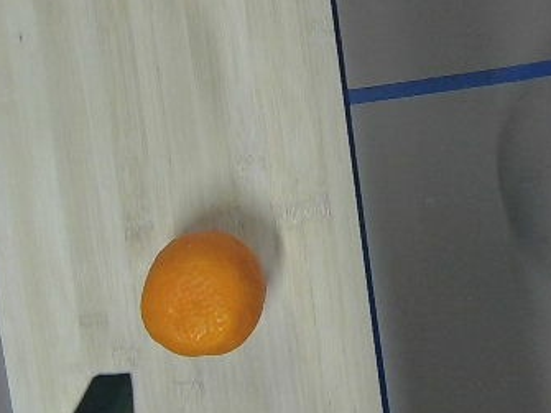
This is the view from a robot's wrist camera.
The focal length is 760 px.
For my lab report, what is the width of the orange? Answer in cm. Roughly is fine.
7 centimetres.
